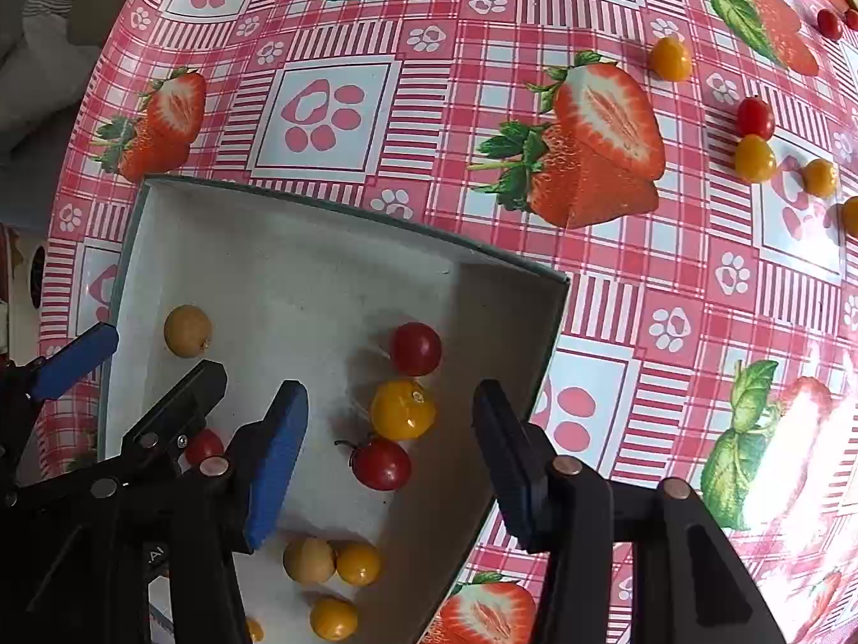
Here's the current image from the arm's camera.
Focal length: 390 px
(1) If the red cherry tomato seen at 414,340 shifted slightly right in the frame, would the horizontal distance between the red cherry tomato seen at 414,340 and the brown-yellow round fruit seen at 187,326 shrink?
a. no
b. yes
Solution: a. no
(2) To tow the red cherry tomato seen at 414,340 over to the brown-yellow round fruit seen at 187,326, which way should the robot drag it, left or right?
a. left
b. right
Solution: a. left
